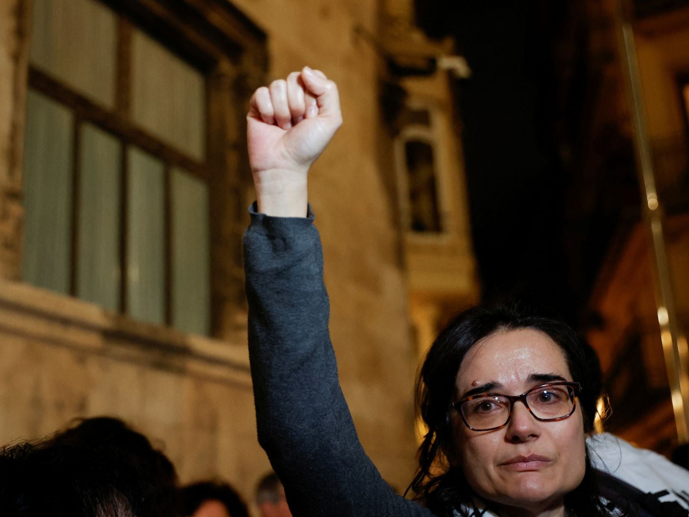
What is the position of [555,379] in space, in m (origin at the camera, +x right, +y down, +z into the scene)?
(0.49, 0.28, 1.92)

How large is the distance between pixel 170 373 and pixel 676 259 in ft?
46.9

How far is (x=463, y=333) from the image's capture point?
2052 millimetres

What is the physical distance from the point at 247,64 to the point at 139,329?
2828 mm

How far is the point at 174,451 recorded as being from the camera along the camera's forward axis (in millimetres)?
5078

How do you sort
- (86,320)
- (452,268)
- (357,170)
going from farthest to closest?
1. (452,268)
2. (357,170)
3. (86,320)

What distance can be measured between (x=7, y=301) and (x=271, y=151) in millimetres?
2957

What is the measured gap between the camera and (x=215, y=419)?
18.1ft

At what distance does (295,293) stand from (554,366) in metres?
0.79

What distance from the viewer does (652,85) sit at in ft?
58.4

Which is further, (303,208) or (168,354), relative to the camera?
(168,354)

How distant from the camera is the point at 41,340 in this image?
428 cm

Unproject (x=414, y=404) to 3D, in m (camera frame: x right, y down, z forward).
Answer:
(0.19, 0.41, 2.28)

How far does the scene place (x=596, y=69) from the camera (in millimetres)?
19329

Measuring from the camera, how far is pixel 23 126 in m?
4.41

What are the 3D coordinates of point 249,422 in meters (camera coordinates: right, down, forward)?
(-0.67, 1.16, 5.84)

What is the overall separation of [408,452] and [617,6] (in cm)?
690

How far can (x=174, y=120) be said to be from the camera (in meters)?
6.29

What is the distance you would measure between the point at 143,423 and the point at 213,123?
8.83 feet

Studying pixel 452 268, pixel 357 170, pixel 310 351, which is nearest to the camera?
pixel 310 351

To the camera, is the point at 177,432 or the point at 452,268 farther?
the point at 452,268

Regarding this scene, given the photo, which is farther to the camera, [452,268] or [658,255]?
[452,268]

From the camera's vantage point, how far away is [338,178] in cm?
766
